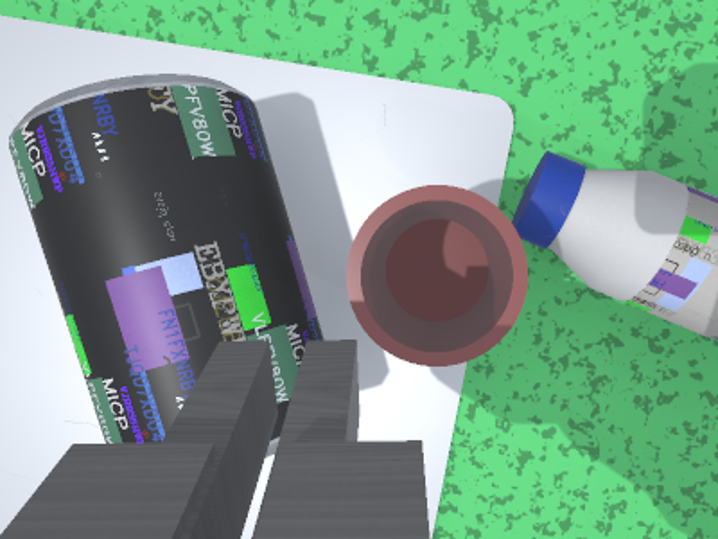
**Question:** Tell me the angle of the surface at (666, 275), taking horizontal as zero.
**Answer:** 28 degrees

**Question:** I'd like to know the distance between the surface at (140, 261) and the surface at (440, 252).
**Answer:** 104 mm

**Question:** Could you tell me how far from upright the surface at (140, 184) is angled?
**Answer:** 71 degrees

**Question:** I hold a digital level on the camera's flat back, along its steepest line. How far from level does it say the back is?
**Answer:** 8 degrees

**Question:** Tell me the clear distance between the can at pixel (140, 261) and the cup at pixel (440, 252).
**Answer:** 19 mm

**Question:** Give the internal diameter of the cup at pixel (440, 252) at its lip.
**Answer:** 39 mm

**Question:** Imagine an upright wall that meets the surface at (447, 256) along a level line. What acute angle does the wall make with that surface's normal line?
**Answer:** 0 degrees

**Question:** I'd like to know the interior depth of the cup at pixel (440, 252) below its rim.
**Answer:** 65 mm

